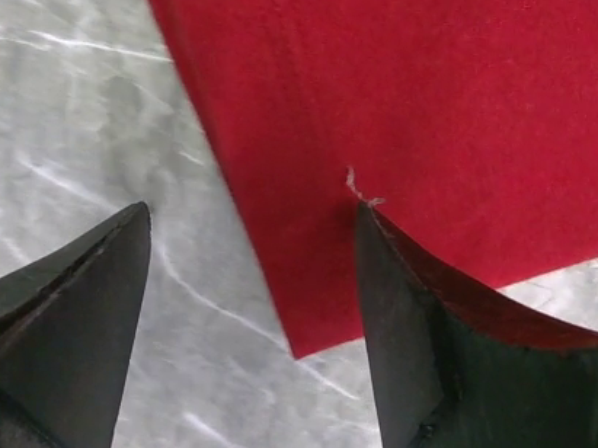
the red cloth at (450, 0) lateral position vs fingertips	Right 4.8 centimeters.
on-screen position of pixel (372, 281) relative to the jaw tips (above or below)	Below.
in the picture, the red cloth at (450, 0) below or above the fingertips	Above.
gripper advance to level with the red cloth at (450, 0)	3.1 centimeters.
